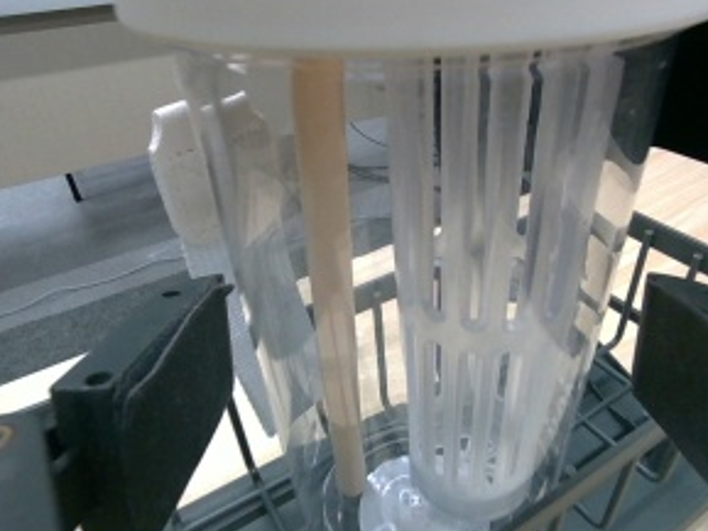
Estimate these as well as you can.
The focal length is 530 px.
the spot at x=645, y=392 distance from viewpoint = 91 mm.
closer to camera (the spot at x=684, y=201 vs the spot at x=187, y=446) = The spot at x=187, y=446.
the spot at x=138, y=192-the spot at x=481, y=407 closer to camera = The spot at x=481, y=407.
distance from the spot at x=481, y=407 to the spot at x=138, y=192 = 2044 mm.
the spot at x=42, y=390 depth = 294 mm.
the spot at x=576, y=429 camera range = 204 mm.
